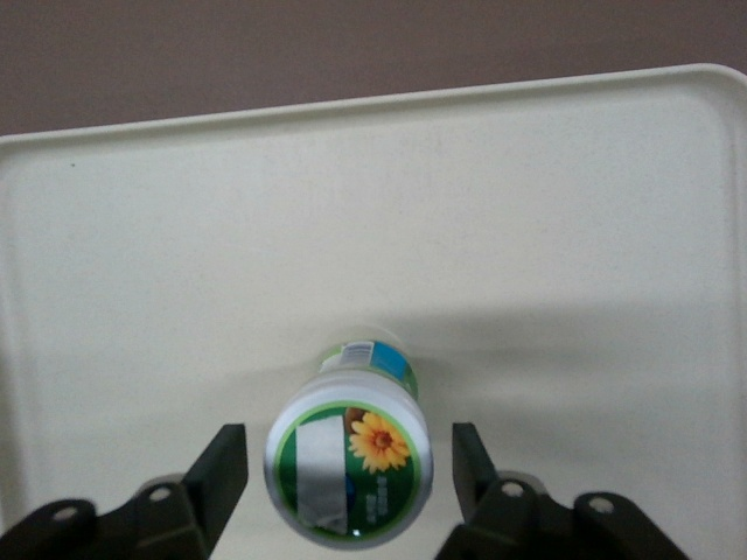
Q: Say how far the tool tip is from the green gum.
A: 13 millimeters
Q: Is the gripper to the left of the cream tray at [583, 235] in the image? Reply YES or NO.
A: YES
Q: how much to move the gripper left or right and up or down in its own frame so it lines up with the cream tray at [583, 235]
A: right: 108 millimeters / up: 67 millimeters
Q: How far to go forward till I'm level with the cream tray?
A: 71 millimeters
